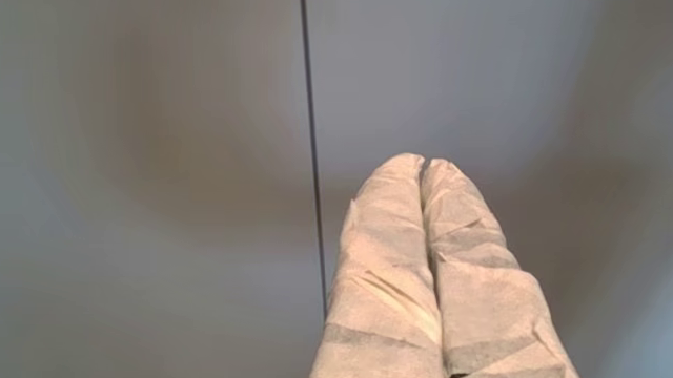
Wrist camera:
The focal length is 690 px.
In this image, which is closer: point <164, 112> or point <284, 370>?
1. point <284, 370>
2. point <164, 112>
2. point <164, 112>
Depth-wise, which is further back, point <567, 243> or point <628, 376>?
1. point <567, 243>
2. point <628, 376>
2. point <628, 376>
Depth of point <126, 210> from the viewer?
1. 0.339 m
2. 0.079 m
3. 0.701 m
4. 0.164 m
3. 0.701 m
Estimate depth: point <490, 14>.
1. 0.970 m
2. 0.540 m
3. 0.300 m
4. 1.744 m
2. 0.540 m
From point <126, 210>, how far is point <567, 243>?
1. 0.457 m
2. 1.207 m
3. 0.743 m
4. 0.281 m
1. 0.457 m
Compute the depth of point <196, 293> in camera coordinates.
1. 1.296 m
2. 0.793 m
2. 0.793 m
